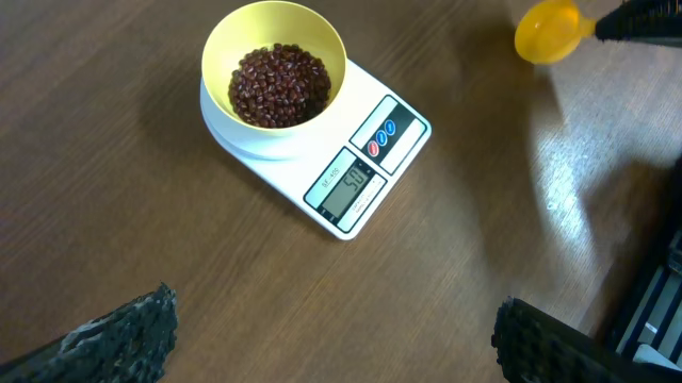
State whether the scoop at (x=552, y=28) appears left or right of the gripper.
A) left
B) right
B)

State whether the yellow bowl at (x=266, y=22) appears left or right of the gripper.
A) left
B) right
A)

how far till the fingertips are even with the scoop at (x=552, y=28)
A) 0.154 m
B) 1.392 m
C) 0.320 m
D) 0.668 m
C)

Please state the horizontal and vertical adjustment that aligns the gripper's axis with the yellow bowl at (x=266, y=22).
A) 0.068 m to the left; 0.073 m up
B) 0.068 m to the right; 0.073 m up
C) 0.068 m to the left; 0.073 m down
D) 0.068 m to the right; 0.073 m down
A)

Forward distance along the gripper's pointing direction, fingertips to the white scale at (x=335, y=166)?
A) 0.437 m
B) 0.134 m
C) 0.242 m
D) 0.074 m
C)

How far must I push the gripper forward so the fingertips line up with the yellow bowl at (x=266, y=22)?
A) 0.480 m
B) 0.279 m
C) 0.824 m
B)

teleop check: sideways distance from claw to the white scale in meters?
0.006 m to the left

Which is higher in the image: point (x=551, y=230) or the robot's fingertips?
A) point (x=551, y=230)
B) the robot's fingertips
A)

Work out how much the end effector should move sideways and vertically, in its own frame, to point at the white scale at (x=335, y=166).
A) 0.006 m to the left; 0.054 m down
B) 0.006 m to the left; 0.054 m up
A)

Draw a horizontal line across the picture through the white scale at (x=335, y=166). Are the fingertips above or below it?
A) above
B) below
B)

